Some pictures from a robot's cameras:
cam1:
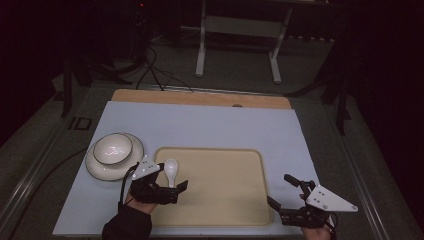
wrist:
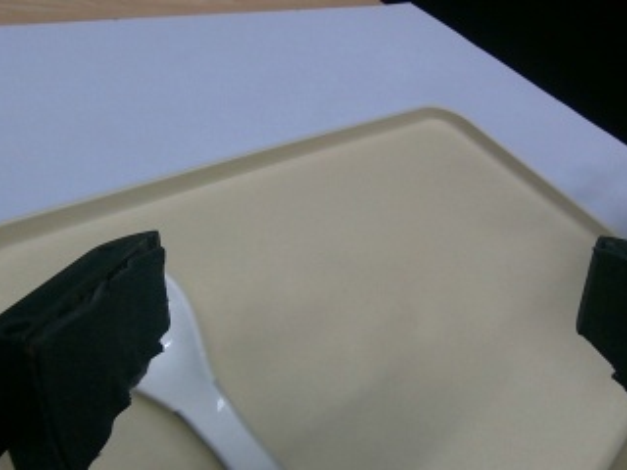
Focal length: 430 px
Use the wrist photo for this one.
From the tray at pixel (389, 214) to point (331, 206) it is 4 cm.
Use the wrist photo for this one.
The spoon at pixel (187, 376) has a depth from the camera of 19 cm.
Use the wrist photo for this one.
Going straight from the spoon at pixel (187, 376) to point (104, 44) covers 29 cm.
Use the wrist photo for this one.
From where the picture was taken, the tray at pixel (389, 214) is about 29 cm away.
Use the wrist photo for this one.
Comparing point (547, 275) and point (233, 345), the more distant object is point (547, 275).
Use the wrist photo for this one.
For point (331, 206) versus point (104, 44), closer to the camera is point (331, 206).
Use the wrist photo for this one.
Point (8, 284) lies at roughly 20 cm from the camera.
